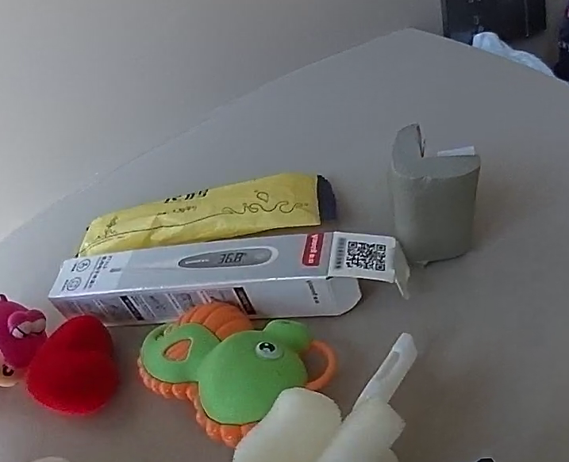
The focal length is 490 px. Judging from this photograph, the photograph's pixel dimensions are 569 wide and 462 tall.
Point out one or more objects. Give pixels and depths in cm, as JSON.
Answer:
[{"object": "thermometer box", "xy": [228, 282], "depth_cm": 19.3}]

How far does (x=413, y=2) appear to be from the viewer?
0.424 meters

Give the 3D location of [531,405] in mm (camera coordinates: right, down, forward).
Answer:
(88, 58, 148)

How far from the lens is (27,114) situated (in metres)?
0.306

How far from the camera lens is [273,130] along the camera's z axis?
0.328 meters

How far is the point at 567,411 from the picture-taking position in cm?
14.2

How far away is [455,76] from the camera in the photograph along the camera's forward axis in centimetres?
33.8

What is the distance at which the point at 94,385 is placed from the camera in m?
0.185

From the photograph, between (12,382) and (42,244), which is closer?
(12,382)

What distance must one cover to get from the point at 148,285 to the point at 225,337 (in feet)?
0.163

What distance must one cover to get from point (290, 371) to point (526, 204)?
0.149 m

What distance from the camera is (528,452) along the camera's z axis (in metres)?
0.136

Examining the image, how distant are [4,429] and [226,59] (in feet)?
0.981

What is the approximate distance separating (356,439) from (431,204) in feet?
0.294

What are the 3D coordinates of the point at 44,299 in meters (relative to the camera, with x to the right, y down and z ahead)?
(-0.141, 0.034, 0.260)

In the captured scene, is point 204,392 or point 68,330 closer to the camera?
point 204,392

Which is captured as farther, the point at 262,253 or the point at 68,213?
the point at 68,213

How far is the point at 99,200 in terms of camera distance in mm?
322
